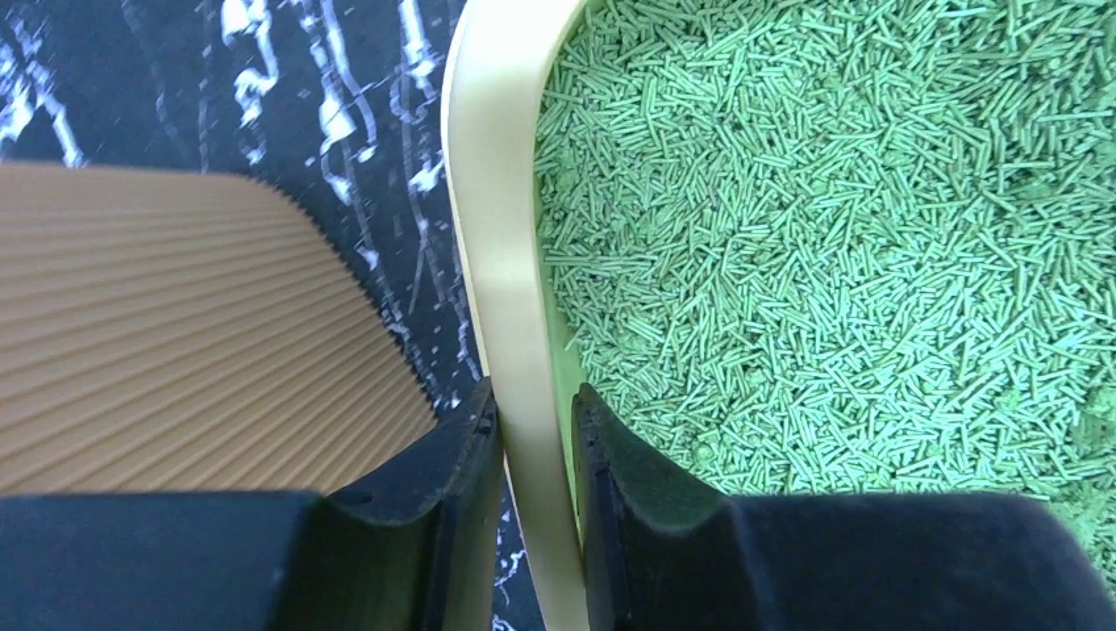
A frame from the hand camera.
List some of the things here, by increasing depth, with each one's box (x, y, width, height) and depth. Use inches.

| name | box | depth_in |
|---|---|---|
| brown ribbed bin | [0, 164, 434, 329] | 6.4 |
| green pellet litter | [536, 0, 580, 589] | 8.3 |

